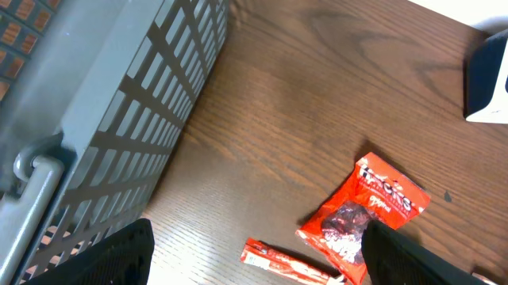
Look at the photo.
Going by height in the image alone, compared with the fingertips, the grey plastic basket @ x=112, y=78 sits higher.
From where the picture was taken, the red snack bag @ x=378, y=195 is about 34.8 cm away.
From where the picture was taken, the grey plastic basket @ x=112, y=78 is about 12.0 cm away.
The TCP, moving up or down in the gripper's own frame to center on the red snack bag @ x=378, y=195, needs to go 14.5 cm down.
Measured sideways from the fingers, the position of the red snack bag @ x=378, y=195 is 16.6 cm right.
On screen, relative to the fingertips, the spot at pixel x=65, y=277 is lower.
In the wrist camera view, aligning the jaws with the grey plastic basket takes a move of 6.6 cm left and 4.6 cm up.
